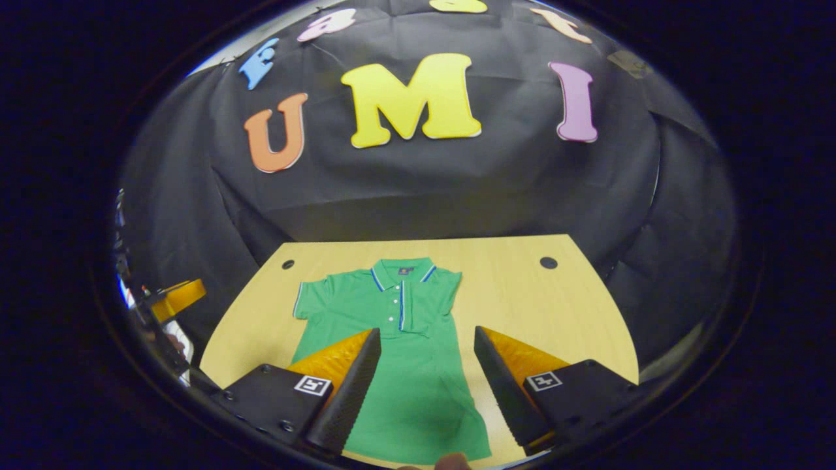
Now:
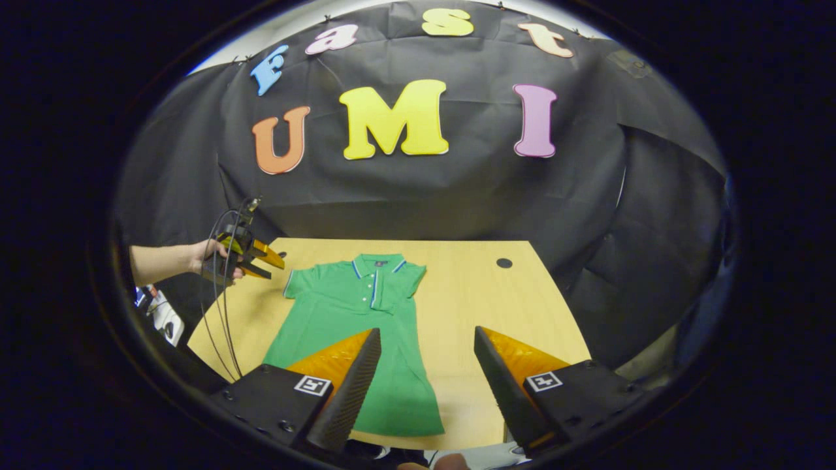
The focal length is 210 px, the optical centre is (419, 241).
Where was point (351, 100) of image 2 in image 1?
[356, 79]
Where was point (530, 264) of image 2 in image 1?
[576, 262]
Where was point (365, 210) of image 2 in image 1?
[383, 207]
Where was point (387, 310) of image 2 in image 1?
[421, 332]
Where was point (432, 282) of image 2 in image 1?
[469, 291]
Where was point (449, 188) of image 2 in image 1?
[482, 177]
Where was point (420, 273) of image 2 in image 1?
[455, 282]
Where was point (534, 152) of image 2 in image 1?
[577, 136]
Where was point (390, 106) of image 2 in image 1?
[405, 83]
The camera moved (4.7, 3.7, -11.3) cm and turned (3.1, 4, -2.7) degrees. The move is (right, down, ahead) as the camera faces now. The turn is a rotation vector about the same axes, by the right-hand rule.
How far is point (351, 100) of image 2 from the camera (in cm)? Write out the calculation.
Match in image 1: (356, 79)
Lens distortion: too large to triangulate
Depth by eye ~ 51.2 cm
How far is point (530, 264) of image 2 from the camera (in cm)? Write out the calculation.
Match in image 1: (576, 262)
Lens distortion: too large to triangulate
Depth by eye ~ 62.1 cm
